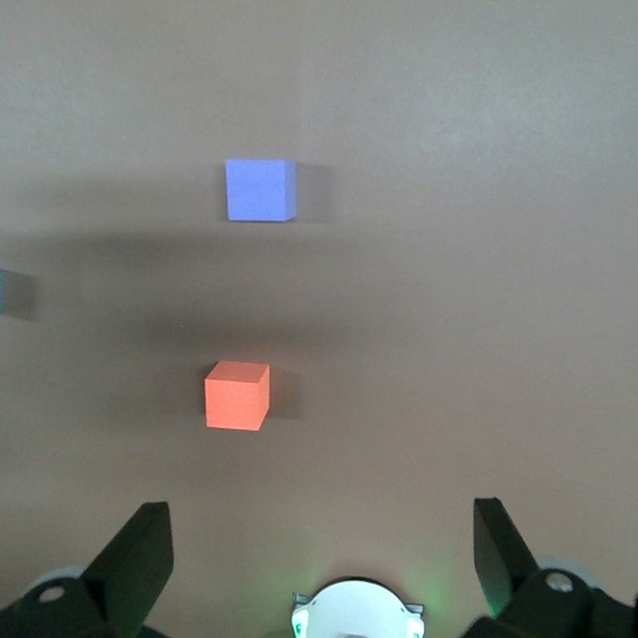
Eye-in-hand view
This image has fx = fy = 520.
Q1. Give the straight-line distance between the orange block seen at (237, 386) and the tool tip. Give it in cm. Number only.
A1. 43.7

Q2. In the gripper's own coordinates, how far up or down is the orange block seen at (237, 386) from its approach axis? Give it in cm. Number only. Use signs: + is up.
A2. -6.2

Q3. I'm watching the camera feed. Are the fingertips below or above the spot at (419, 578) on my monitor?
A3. above

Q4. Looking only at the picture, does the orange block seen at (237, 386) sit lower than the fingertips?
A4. no

